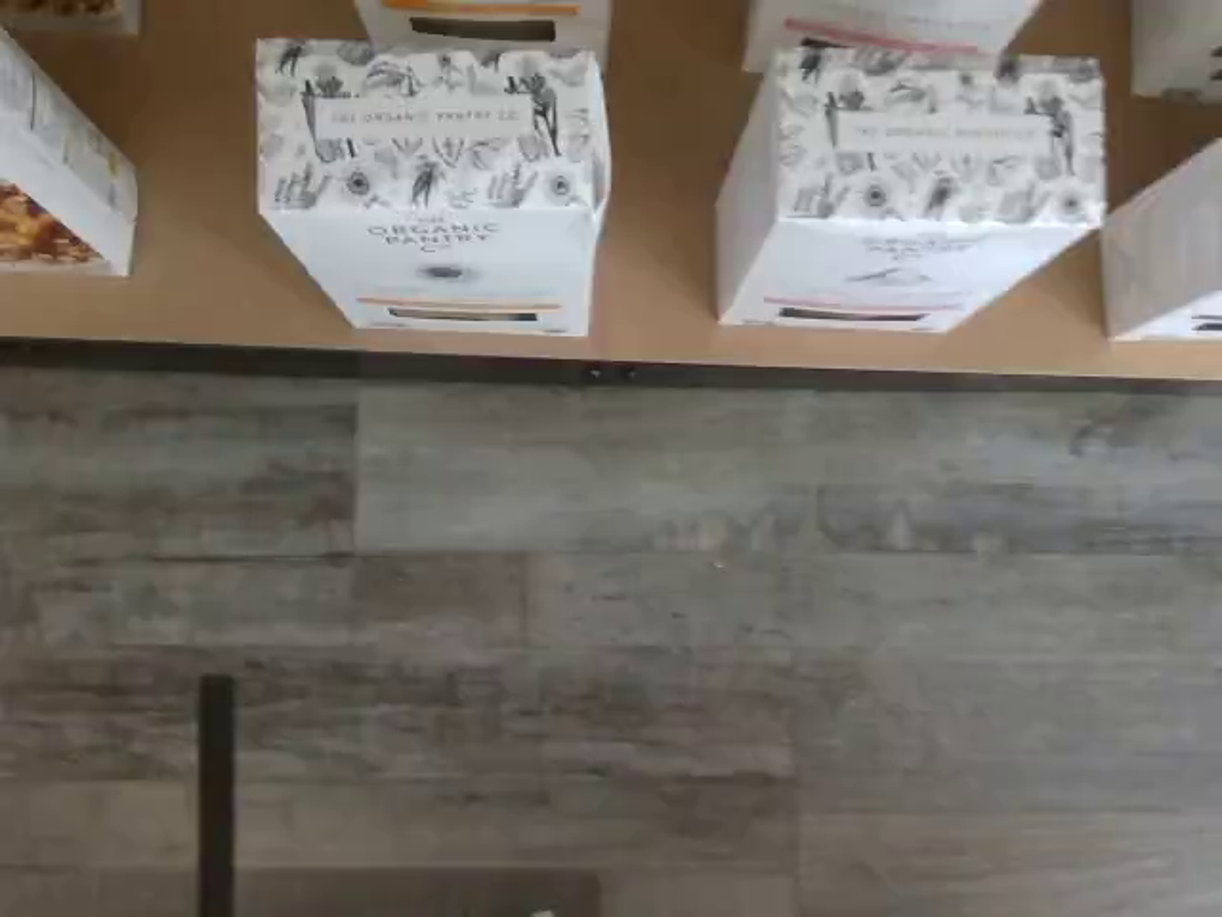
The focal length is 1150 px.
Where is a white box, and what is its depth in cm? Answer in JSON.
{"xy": [436, 182], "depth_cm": 41.0}
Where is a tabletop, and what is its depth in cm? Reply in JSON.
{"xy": [669, 316], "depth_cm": 59.6}
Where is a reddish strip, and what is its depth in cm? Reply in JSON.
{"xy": [820, 304], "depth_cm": 53.9}
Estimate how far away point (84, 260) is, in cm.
55.8
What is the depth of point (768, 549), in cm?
65.7
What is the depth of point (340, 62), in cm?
41.2
